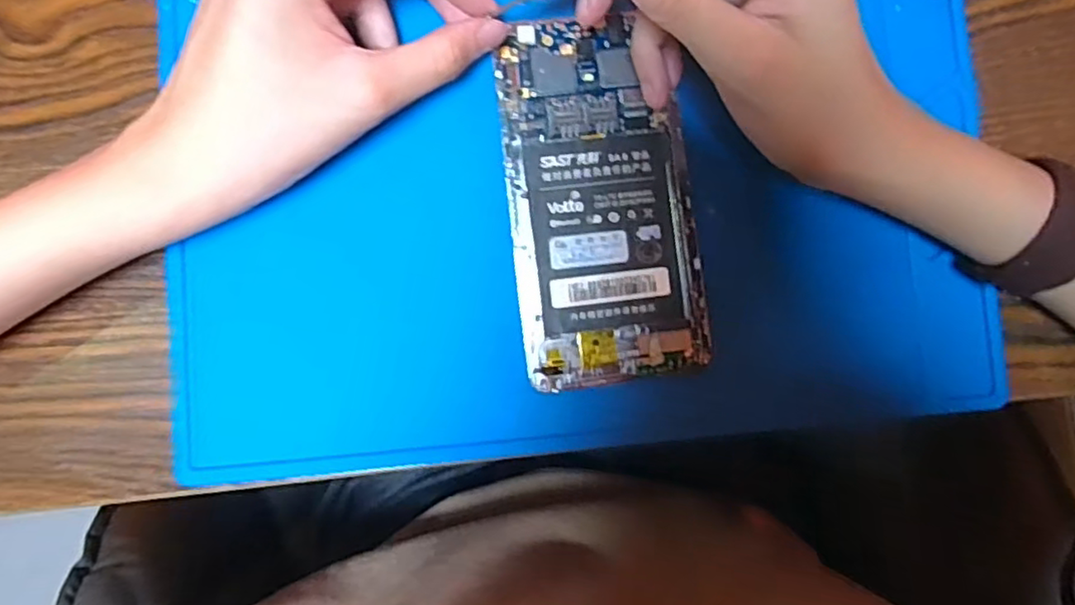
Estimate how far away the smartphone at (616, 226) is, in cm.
24.3
